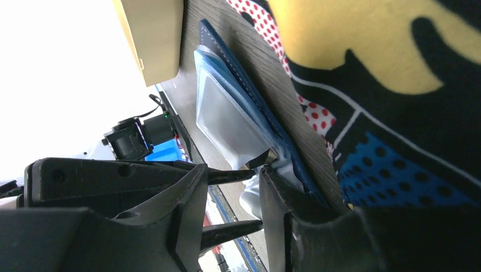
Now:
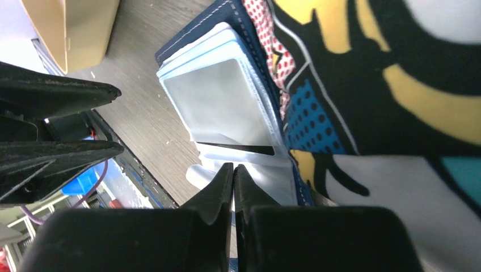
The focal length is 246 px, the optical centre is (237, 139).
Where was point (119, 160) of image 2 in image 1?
[195, 162]
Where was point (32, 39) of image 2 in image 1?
hidden
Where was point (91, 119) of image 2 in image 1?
[175, 124]
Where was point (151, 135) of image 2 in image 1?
[214, 148]
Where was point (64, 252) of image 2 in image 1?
on the gripper
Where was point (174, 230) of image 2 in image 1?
on the gripper
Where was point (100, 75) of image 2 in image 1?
[178, 86]
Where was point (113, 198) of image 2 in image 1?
hidden
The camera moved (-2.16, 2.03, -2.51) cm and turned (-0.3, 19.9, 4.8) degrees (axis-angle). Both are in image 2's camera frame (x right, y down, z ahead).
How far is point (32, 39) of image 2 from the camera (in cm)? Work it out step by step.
Same point in image 1: hidden, so can't triangulate
Depth by eye ≈ 60.3 cm
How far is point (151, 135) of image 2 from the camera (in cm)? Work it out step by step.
Same point in image 1: (214, 148)
Lens distortion: small
Without the rotation = (214, 148) rotated by (0.3, -19.9, -4.8) degrees = (122, 153)
Parallax in x = 122 − 151 = -29 px
Pixels from centre = 122 − 237 = -115 px
Depth = (focal length × move right − pixels from centre × move ahead) / parallax = (246 × (-2.16) − (-115) × (-2.51)) / (-29) = (-531.36 − 288.65) / (-29) = -820.01 / (-29) = 28.3 cm
